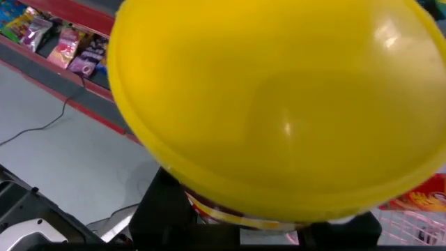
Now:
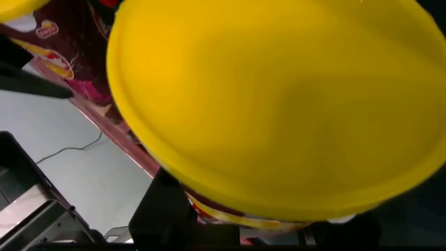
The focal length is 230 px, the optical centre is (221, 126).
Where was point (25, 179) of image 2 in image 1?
out of view
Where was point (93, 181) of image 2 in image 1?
[61, 157]
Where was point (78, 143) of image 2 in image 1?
[39, 123]
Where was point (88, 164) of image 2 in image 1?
[53, 142]
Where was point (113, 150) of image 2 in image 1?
[79, 124]
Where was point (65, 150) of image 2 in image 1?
[26, 132]
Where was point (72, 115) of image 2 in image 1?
[26, 96]
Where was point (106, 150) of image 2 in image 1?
[71, 125]
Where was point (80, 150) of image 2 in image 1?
[41, 130]
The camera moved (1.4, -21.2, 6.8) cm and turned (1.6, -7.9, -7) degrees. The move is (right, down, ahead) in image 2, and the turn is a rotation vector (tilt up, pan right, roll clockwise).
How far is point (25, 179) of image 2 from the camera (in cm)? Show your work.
Match in image 1: out of view, so can't triangulate
Depth by eye ~ 46.8 cm
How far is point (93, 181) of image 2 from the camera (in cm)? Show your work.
Match in image 1: (61, 157)
Lens distortion: small
Without the rotation = (61, 157) rotated by (-1.6, 7.9, 7) degrees = (101, 144)
Disparity in y = 144 - 181 = -37 px
Pixels from centre = 144 - 126 = 18 px
Depth = (focal length * move down - pixels from centre * move ahead) / disparity = (230 * (-21.2) - 18 * 6.8) / (-37) = (-4876 - 122.4) / (-37) = -4998.4 / (-37) = 135.1 cm
